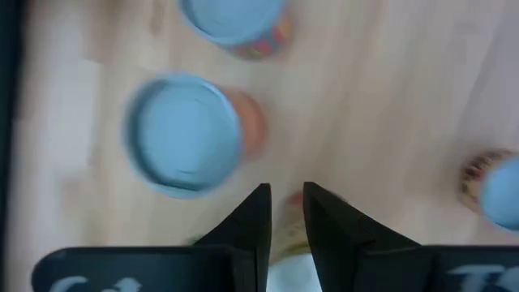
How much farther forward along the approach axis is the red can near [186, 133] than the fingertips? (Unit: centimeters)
3.7 cm
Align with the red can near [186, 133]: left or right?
left
